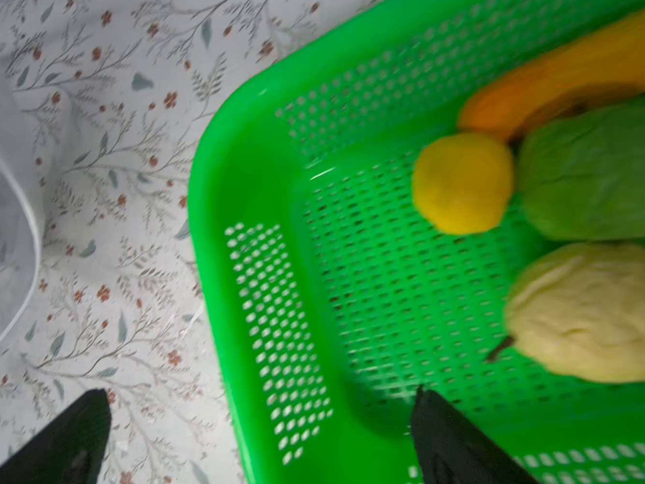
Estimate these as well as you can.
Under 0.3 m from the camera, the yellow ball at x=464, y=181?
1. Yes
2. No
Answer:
1.
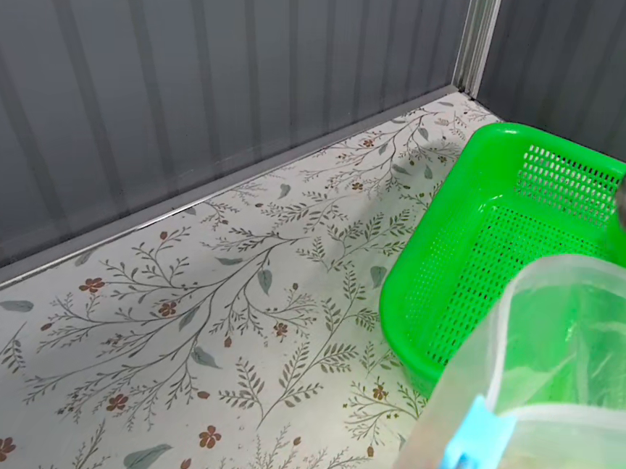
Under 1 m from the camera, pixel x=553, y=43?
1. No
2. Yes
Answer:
2.
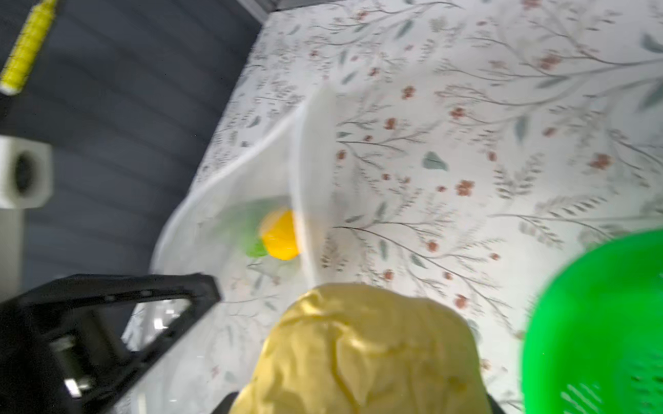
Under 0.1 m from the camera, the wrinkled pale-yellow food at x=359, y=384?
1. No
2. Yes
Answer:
2.
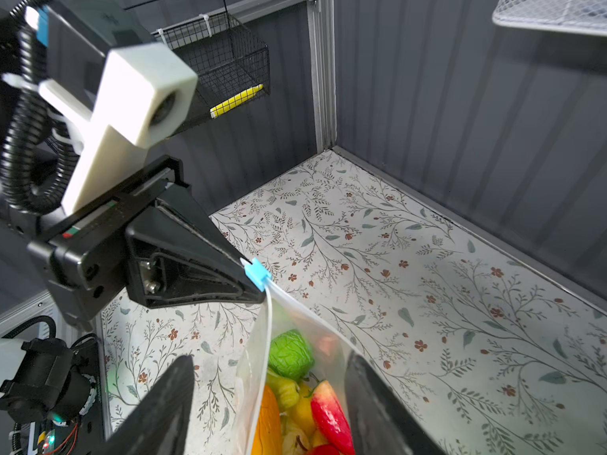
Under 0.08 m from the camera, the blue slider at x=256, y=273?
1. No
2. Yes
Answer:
1.
